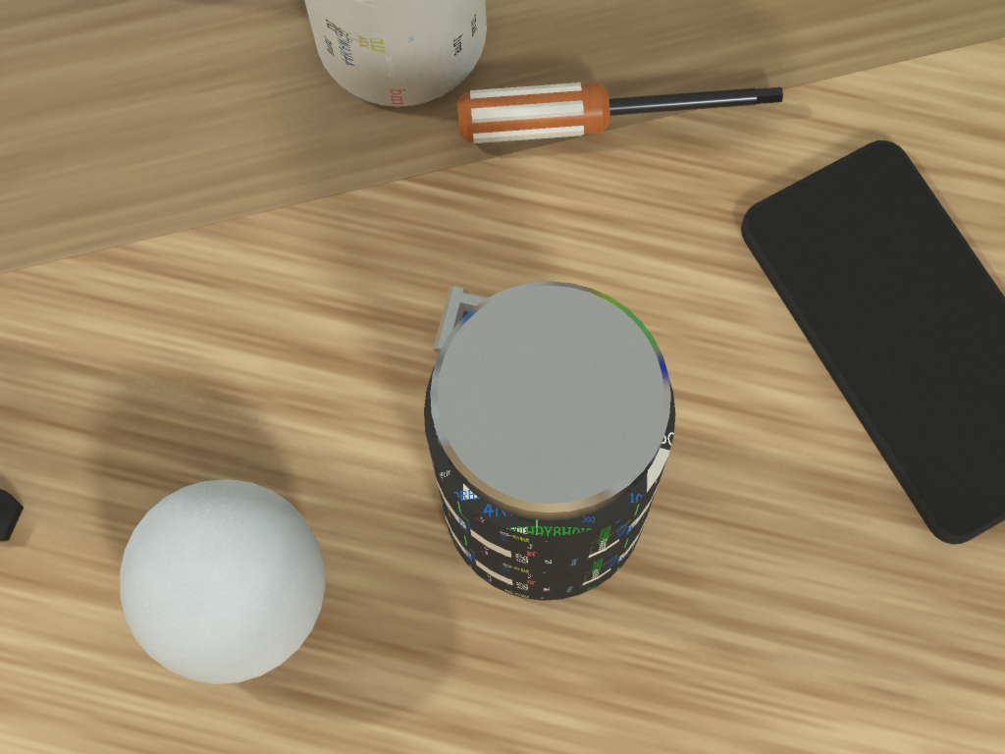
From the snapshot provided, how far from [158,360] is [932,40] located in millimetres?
318

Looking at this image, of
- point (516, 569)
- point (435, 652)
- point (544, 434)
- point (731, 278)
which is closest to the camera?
point (544, 434)

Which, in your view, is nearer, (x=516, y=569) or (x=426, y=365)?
(x=516, y=569)

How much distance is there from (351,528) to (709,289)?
0.16 m

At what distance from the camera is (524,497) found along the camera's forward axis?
1.401 feet

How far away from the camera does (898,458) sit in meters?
0.56

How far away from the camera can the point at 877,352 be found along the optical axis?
576 millimetres

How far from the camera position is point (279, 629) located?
1.668 ft

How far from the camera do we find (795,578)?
1.842 ft

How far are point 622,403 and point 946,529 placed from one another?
17.9 cm

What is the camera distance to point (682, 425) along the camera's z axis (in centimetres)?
57.8

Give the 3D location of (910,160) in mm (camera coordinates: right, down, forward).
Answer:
(152, -80, 599)

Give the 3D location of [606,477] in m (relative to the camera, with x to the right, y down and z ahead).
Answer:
(0.028, 0.027, 0.428)

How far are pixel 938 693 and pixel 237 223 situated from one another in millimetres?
303

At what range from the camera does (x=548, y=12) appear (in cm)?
62.6

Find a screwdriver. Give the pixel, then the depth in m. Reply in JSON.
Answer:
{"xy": [577, 109], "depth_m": 0.593}

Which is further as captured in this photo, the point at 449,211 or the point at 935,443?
the point at 449,211

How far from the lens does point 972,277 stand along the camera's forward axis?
0.58 meters

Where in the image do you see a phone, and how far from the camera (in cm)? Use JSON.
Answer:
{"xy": [897, 326], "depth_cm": 57.9}
